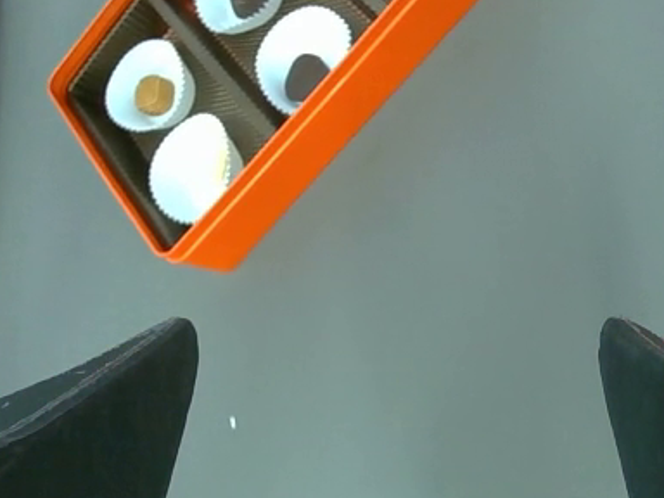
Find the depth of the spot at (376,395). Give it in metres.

Approximately 0.417 metres.

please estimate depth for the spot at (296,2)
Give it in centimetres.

48.9 centimetres or so.

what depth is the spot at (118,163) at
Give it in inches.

19.7 inches from the camera.

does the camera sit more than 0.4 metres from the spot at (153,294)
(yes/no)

yes

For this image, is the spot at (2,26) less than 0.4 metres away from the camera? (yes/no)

no

